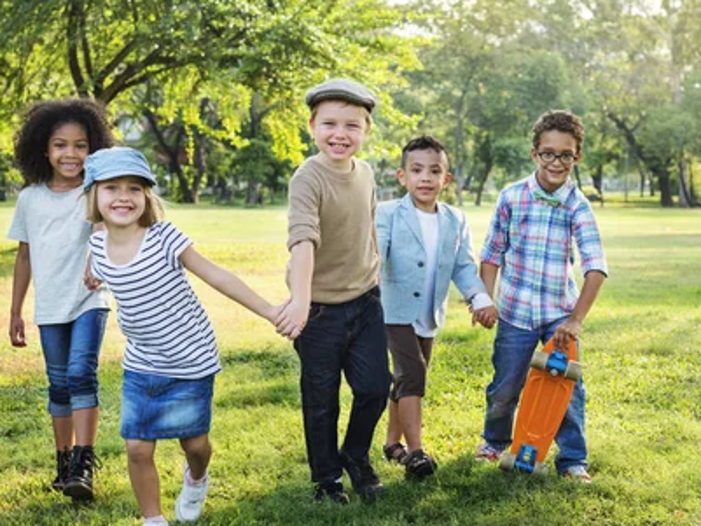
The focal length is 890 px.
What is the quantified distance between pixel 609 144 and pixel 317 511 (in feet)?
174

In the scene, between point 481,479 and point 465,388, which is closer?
point 481,479

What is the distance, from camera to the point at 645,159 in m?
50.6

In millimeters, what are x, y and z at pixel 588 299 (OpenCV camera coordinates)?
(1100, 170, 4063)

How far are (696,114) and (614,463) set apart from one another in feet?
142

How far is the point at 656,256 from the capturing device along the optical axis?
17682 mm

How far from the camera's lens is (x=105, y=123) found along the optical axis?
4413 millimetres

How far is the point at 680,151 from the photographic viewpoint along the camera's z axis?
4435cm

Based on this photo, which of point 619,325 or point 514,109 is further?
point 514,109

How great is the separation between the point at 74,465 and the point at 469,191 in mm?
61136

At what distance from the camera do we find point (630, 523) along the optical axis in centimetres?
360

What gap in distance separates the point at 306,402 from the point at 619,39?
157 feet

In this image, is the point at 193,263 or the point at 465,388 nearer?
the point at 193,263

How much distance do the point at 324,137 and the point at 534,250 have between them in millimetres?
1224

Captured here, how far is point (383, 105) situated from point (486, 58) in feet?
110

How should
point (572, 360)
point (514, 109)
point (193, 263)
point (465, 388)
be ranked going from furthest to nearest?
point (514, 109), point (465, 388), point (572, 360), point (193, 263)

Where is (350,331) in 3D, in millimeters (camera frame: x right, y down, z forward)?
(2, 301, 3955)

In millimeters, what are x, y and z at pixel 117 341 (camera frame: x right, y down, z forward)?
(-2218, 752, 8714)

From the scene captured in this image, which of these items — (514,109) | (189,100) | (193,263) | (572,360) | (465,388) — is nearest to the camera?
(193,263)

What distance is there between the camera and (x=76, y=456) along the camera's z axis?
4.11 meters

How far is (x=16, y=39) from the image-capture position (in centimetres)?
1339

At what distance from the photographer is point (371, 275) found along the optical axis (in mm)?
4016

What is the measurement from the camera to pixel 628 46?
48.2 m
